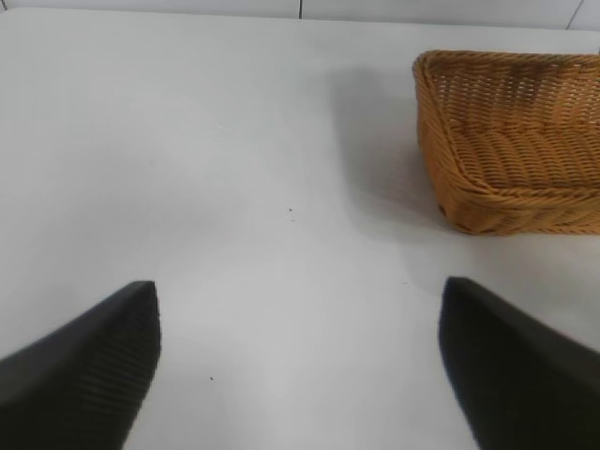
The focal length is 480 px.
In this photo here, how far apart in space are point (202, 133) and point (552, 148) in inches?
14.61

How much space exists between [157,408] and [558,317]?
328 millimetres

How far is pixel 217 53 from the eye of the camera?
60.0cm

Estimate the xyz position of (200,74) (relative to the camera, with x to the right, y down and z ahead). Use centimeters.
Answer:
(-12.4, -16.2, 57.2)

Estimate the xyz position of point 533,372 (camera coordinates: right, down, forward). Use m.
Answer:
(0.038, 0.027, 0.081)

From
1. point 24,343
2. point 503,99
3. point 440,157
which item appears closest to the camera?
point 24,343

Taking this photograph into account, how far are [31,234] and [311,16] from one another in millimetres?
458

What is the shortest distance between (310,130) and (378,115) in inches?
3.32

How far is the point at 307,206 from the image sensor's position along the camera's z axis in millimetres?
460

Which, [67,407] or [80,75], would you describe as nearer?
[67,407]

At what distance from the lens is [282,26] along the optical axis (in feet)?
2.135

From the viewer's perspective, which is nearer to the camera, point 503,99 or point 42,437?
point 42,437

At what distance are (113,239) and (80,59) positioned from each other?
27.0cm

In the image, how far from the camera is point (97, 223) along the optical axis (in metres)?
0.428

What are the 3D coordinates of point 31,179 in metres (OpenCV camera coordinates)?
(-0.255, -0.030, 0.453)

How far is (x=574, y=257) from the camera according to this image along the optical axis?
45.0 cm

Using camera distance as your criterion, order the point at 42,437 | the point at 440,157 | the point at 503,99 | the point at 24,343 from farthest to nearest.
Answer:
the point at 503,99 → the point at 440,157 → the point at 24,343 → the point at 42,437

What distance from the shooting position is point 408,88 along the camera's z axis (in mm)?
590

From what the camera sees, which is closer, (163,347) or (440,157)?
(163,347)

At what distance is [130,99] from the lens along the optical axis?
53.4cm

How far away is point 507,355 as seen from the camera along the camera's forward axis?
0.091 m

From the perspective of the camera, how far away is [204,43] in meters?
0.611
